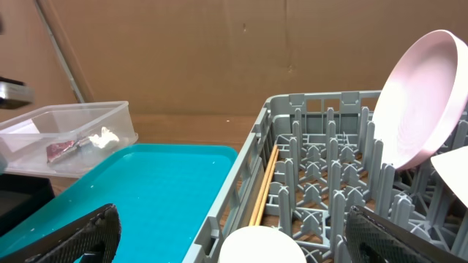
<question>Does aligning the hand with the pink plate at column 421, row 102 involve moving right? Answer yes or no.</question>
<answer>yes</answer>
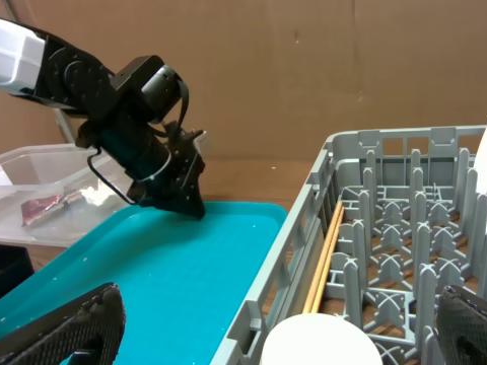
<question>Does aligning the hand with the teal tray at column 182, row 263 involve moving right? Answer yes or no.</question>
<answer>no</answer>
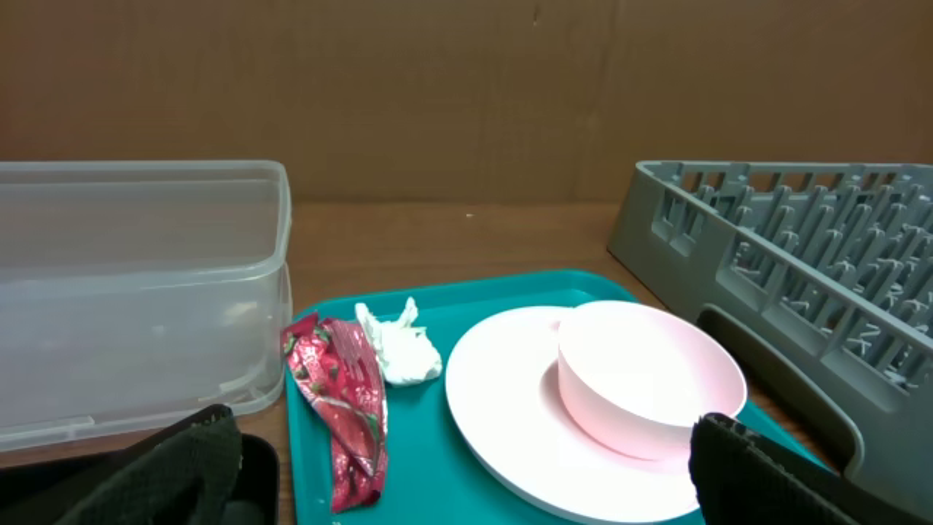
<question>Does aligning the hand with the white tissue at column 406, row 352 involve moving right? Answer yes or no.</question>
<answer>no</answer>
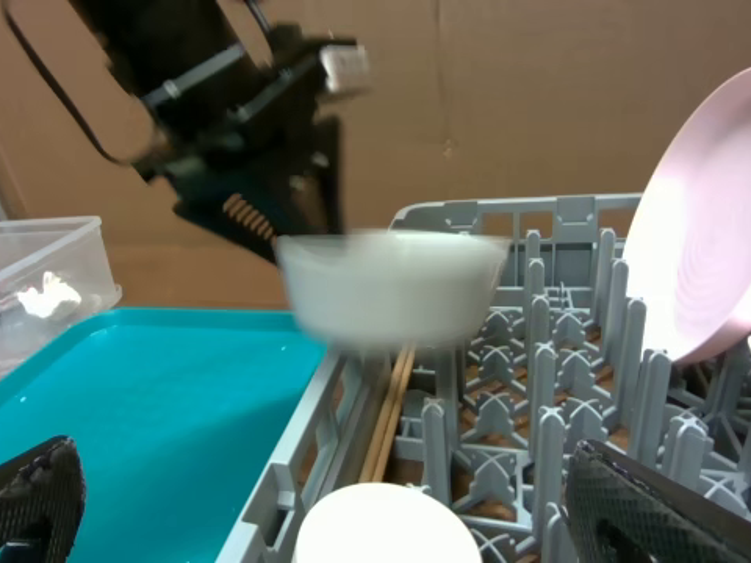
<question>Does aligning the hand with the pink plate at column 728, row 219 involve moving right? Answer yes or no.</question>
<answer>yes</answer>
